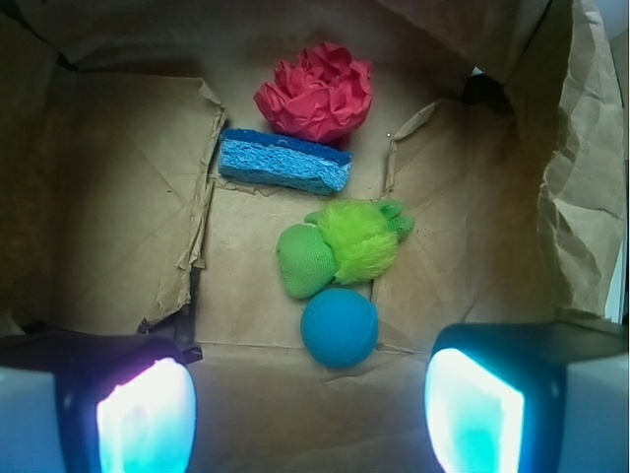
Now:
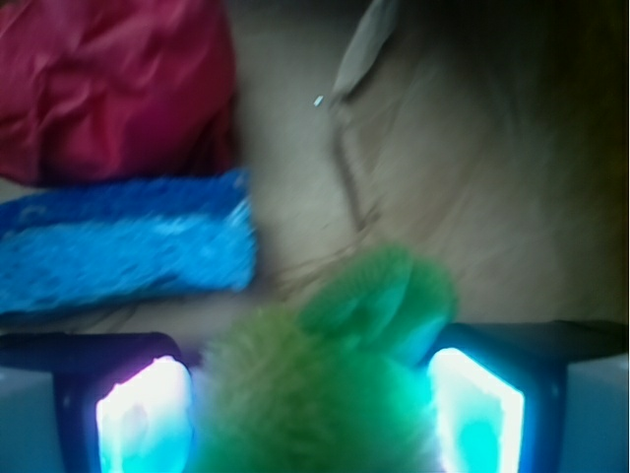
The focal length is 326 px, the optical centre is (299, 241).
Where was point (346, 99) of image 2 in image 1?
[396, 141]
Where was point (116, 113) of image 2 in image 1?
[329, 126]
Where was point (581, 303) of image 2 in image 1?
[469, 267]
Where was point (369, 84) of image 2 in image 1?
[410, 137]
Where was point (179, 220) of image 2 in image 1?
[327, 161]
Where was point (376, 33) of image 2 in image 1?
[418, 121]
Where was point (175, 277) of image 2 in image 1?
[319, 179]
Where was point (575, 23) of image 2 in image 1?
[513, 141]
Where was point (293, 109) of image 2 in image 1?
[376, 135]
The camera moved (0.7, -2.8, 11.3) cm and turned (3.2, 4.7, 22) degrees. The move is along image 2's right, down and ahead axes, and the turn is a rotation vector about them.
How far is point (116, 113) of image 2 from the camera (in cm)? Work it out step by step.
In image 1: (329, 126)
Lens distortion: too large to triangulate
Estimated depth ~ 4.3 cm
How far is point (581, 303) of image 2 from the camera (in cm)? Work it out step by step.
In image 1: (469, 267)
Lens distortion: too large to triangulate
Estimated depth ~ 8.6 cm
